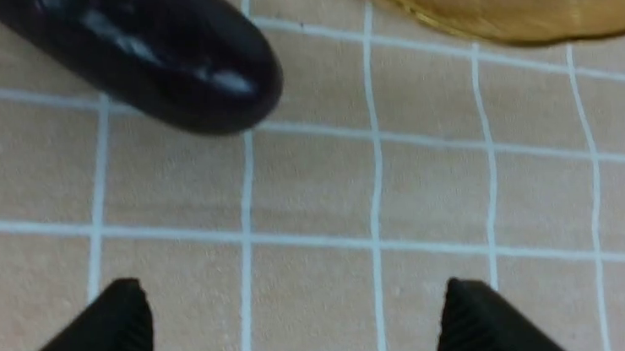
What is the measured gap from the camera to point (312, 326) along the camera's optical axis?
0.821ft

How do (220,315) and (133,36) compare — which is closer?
(133,36)

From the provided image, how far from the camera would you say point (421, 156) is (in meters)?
0.279

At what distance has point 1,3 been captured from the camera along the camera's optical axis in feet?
0.687

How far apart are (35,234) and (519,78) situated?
0.191 metres

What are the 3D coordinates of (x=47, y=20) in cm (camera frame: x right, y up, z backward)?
(-7.3, 4.3, -20.8)

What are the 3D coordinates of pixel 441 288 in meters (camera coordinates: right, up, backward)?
(0.045, -0.040, -0.270)

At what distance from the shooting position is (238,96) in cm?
22.3

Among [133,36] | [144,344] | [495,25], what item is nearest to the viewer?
[144,344]

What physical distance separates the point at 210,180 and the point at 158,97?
0.040 m

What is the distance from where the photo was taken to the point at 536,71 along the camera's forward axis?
30.8 centimetres

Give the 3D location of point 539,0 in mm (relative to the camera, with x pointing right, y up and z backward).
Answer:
(91, 71, -309)

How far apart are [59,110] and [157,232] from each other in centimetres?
4.8

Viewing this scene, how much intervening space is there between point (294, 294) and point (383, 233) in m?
0.040

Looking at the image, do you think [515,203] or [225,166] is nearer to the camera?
[225,166]

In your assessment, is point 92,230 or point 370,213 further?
point 370,213

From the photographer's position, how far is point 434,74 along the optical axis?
290mm

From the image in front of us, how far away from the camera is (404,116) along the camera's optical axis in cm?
28.1

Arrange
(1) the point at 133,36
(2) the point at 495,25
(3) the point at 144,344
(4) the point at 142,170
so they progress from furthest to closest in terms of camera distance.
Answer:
(2) the point at 495,25 → (4) the point at 142,170 → (1) the point at 133,36 → (3) the point at 144,344

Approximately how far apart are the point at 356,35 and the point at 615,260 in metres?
0.133

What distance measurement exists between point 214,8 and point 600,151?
175mm

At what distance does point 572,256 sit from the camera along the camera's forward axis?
0.966ft

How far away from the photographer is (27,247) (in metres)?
0.221
